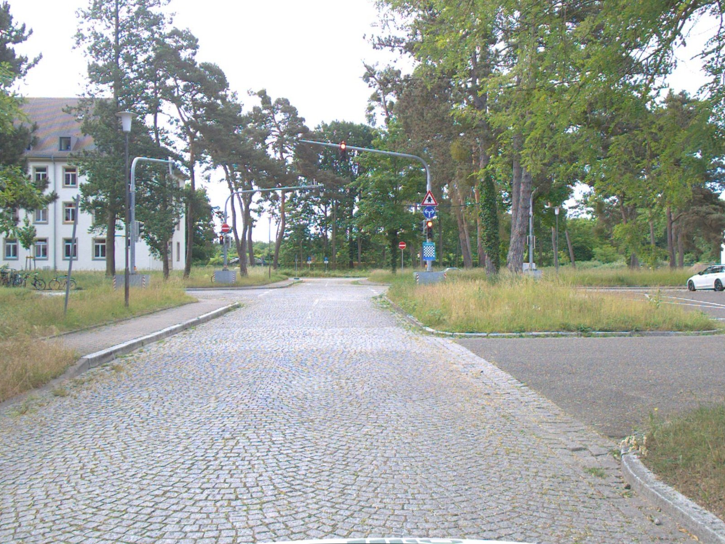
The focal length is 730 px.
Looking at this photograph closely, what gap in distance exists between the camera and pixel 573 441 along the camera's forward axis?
6737 mm

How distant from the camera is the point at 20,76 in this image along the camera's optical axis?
1035 cm

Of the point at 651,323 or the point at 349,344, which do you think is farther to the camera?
the point at 651,323

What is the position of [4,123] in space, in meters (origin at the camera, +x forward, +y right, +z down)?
(10.85, -5.30, -2.09)

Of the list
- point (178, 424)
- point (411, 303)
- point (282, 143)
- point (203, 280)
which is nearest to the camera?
point (178, 424)

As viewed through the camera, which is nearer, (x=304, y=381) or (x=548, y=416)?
(x=548, y=416)

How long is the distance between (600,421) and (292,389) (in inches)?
140

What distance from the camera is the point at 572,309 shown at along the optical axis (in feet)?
58.0

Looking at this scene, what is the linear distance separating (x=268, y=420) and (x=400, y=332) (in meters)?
9.97

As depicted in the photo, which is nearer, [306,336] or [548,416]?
[548,416]

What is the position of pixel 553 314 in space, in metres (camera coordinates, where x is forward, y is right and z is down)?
(17.44, 4.55, 0.96)

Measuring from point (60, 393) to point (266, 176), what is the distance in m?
48.6

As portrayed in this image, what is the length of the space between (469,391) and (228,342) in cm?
703

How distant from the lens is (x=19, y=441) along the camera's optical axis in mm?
6750

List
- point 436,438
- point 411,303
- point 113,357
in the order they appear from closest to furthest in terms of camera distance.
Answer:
point 436,438 → point 113,357 → point 411,303

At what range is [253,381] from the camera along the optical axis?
9.64 metres

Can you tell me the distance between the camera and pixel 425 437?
651cm

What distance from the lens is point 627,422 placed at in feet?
24.4

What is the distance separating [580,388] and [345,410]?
129 inches

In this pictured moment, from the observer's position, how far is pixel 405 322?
2096cm

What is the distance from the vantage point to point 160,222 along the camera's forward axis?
1880 inches

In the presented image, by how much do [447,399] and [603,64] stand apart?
398cm

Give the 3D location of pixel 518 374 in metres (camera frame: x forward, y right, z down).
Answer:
(10.44, 2.23, 1.39)
